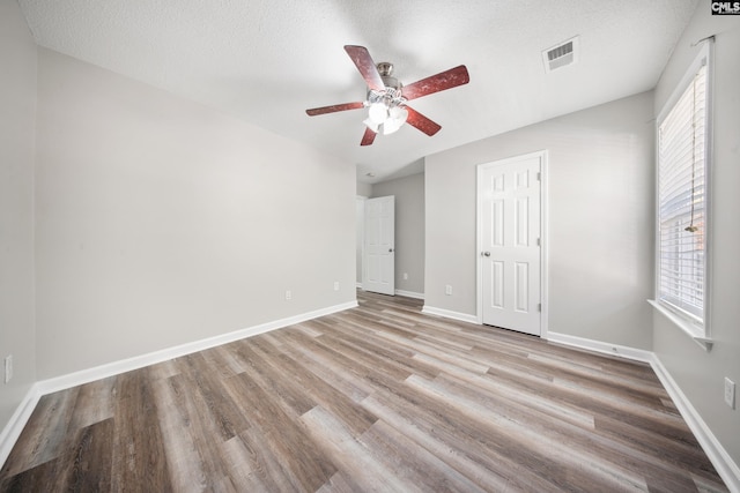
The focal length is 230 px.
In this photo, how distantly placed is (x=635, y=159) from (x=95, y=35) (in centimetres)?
437

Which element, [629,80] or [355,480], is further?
[629,80]

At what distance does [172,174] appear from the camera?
2215 mm

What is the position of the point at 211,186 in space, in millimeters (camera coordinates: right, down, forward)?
(-1659, -627, 2449)

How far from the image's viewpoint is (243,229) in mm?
2705

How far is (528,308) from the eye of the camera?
2.76 meters

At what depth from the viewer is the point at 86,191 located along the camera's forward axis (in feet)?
5.97

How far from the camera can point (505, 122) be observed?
2660mm

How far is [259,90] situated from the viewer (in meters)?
2.13

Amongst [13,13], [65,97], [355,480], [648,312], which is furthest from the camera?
[648,312]

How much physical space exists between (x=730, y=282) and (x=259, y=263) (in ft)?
11.4

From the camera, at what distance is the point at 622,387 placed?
1.75 metres

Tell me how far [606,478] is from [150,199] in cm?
353

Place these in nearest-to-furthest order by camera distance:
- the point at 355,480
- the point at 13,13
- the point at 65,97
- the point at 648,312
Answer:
the point at 355,480
the point at 13,13
the point at 65,97
the point at 648,312

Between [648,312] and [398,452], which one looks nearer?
[398,452]

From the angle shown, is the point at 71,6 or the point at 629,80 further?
the point at 629,80

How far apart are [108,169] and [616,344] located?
4.77m

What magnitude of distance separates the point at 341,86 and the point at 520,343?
310 centimetres

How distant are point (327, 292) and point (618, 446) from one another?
3107 mm

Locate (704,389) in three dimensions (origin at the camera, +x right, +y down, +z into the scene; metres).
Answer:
(1.82, 0.78, 1.28)

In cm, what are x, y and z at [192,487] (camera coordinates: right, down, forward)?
(-77, 105, 102)

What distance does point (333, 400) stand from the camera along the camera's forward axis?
1.61m

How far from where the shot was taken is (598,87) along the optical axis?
2045mm
